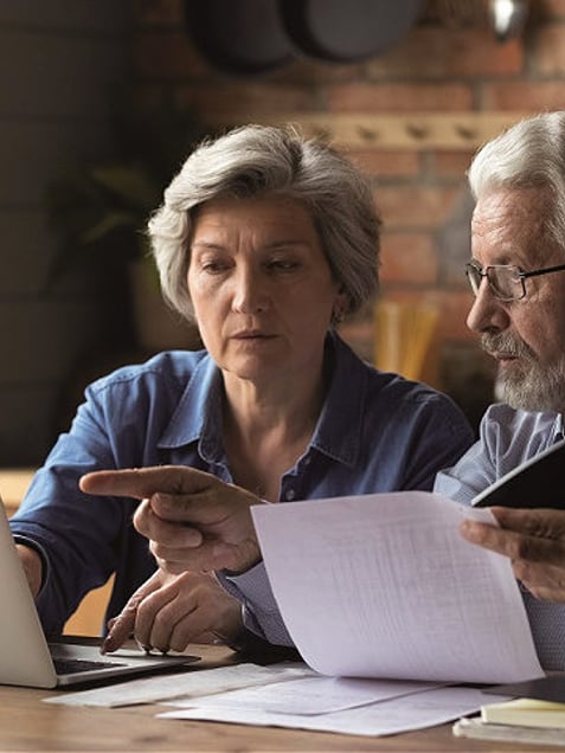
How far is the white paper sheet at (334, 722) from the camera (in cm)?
266.7
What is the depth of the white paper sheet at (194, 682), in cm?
279.9
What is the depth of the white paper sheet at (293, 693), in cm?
274.3
